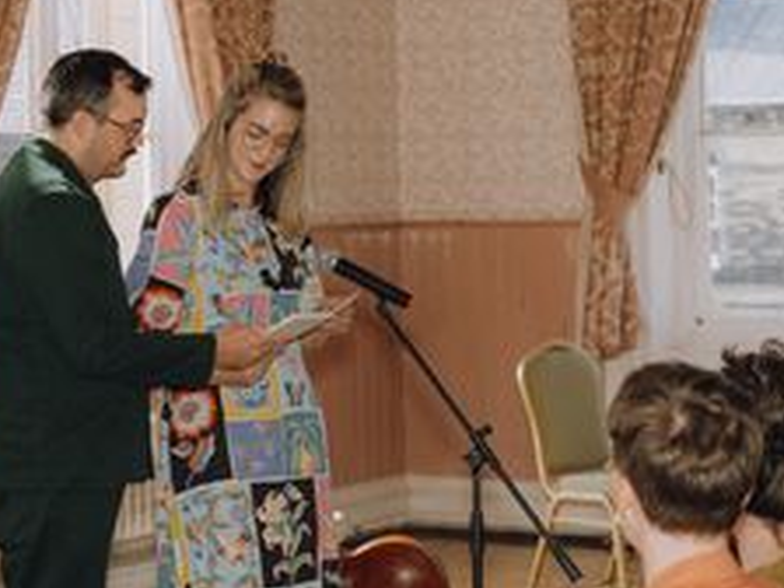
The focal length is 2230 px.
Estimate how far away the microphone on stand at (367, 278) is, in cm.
446.1
